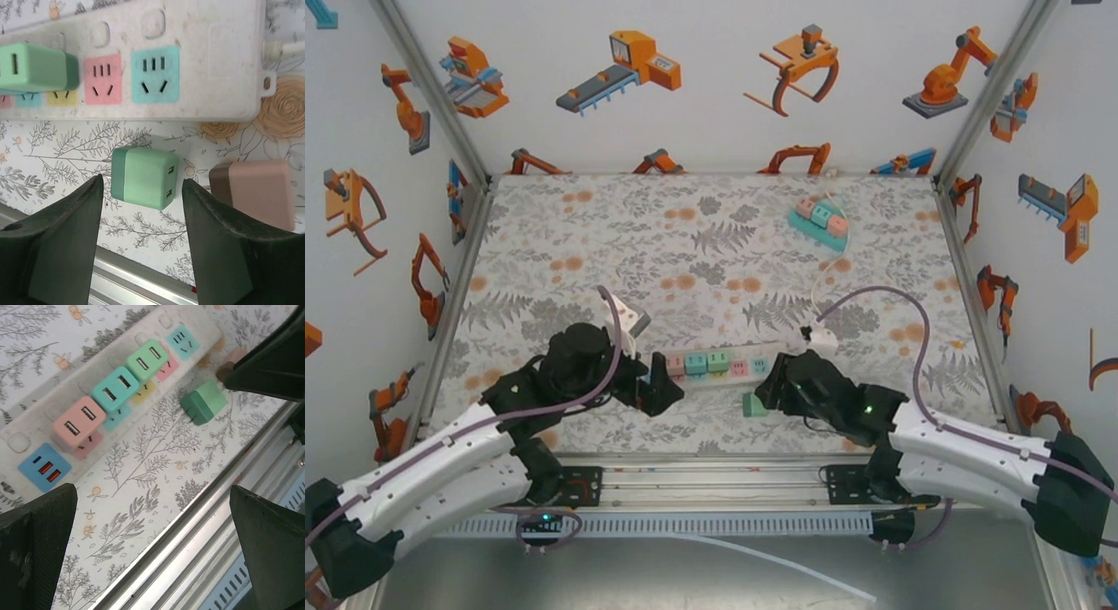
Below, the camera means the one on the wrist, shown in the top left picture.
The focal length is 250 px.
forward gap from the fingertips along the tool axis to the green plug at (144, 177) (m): 0.019
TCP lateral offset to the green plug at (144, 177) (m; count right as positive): 0.001
